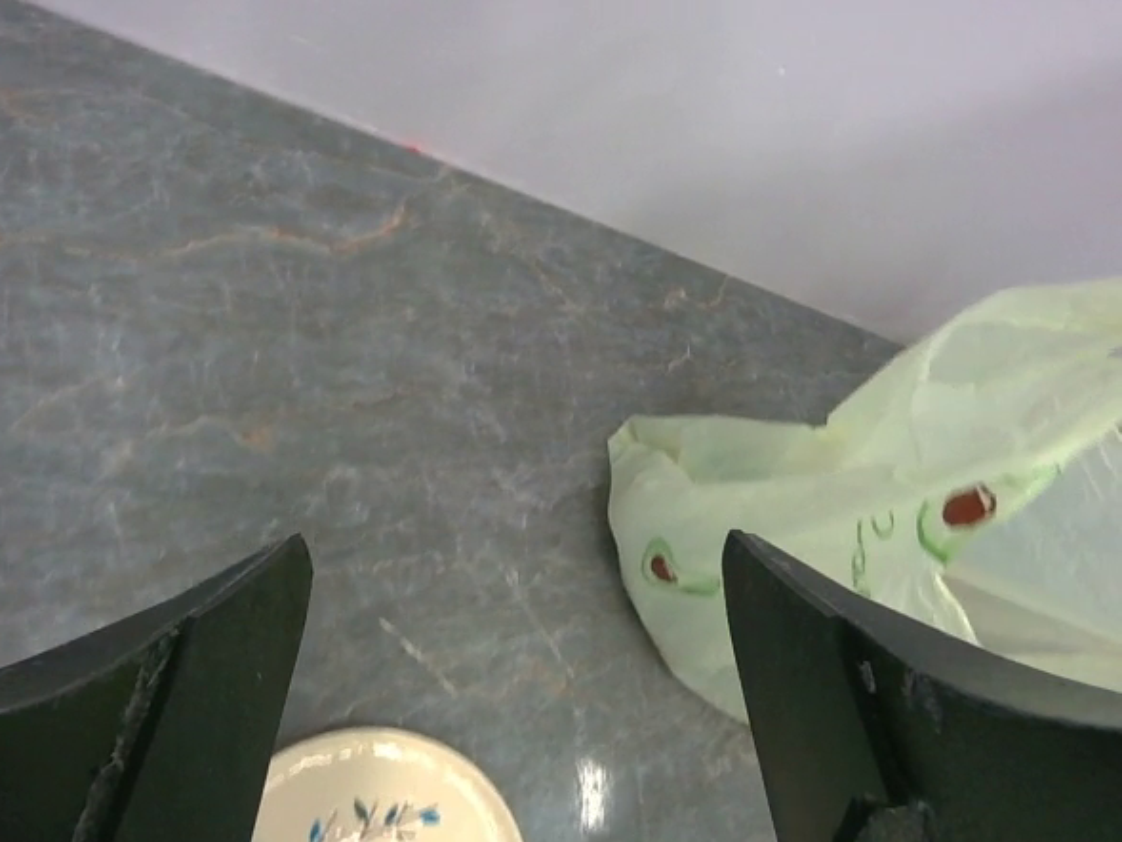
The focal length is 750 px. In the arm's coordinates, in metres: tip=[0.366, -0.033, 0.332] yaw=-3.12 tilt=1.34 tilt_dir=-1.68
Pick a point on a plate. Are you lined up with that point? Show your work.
Plate: at (389, 839)
Going straight down, the gripper lands at: (246, 706)
Gap right in the picture ≈ 0.085 m
Gap up in the picture ≈ -0.067 m
Picture right, in the arm's axes = (cos(yaw), sin(yaw)) = (cos(-3.12), sin(-3.12)) = (-1.000, -0.022)
Picture up, in the arm's axes = (-sin(yaw), cos(yaw)) = (0.022, -1.000)
Move = gap right × picture right + gap up × picture up = 0.085 × (-1.000, -0.022) + (-0.067) × (0.022, -1.000) = (-0.086, 0.065) m
Goal = tip + move = (0.366, -0.033) + (-0.086, 0.065) = (0.280, 0.032) m
Distance to move = √((-0.086)² + 0.065²) = 0.108 m
Lined up (within 0.02 m)? 0.108 ≥ 0.02, so no
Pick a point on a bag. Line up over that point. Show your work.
Bag: at (856, 503)
Going straight down, the gripper lands at: (246, 706)
Gap right in the picture ≈ 0.212 m
Gap up in the picture ≈ 0.073 m
Picture right, in the arm's axes = (cos(yaw), sin(yaw)) = (cos(-3.12), sin(-3.12)) = (-1.000, -0.022)
Picture up, in the arm's axes = (-sin(yaw), cos(yaw)) = (0.022, -1.000)
Move = gap right × picture right + gap up × picture up = 0.212 × (-1.000, -0.022) + 0.073 × (0.022, -1.000) = (-0.210, -0.078) m
Goal = tip + move = (0.366, -0.033) + (-0.210, -0.078) = (0.156, -0.111) m
Distance to move = √((-0.210)² + (-0.078)²) = 0.224 m
Lined up before moving (within 0.02 m)? 0.224 ≥ 0.02, so no
